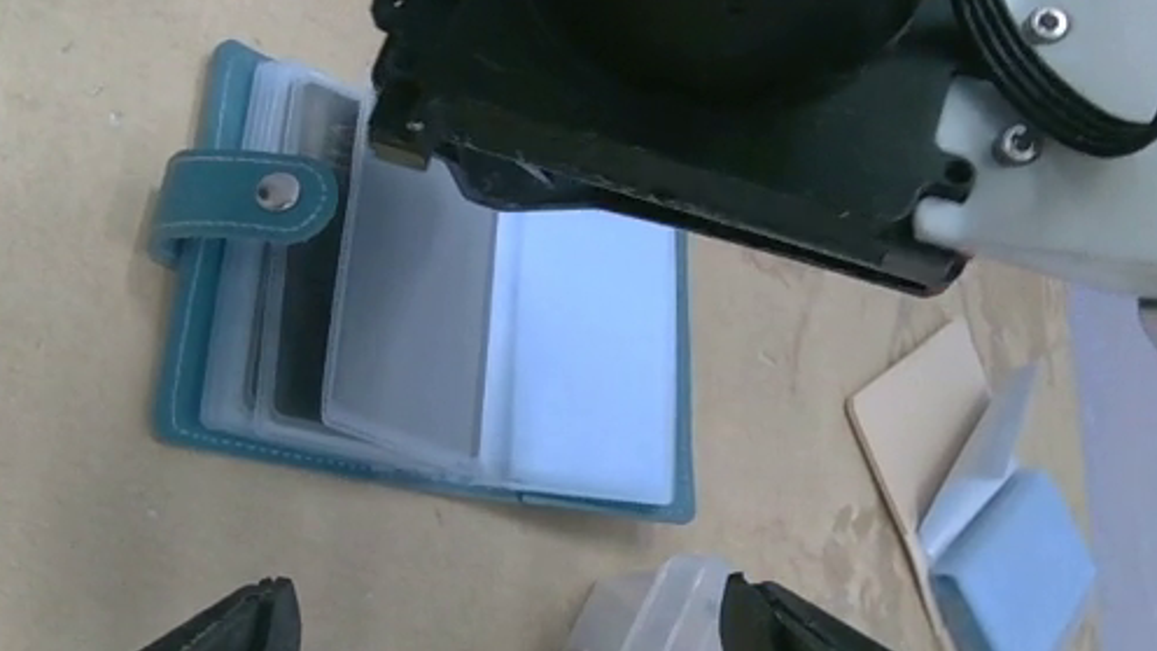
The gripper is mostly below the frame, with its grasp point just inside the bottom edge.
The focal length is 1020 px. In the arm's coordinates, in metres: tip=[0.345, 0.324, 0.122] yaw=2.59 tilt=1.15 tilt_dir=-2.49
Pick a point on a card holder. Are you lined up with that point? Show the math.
Card holder: at (220, 222)
Going straight down, the gripper lands at: (208, 643)
Error right in the image ≈ -0.018 m
Error up in the image ≈ 0.085 m
Image right, in the arm's axes = (cos(yaw), sin(yaw)) = (cos(2.59), sin(2.59)) = (-0.852, 0.524)
Image up, in the arm's axes = (-sin(yaw), cos(yaw)) = (-0.524, -0.852)
Move = error right * image right + error up * image up = -0.018 * (-0.852, 0.524) + 0.085 * (-0.524, -0.852) = (-0.029, -0.082) m
New position = tip + move = (0.345, 0.324) + (-0.029, -0.082) = (0.316, 0.242) m
Length of the move = sqrt((-0.029)^2 + (-0.082)^2) = 0.087 m
Lined up (within 0.02 m)? 0.087 >= 0.02, so no
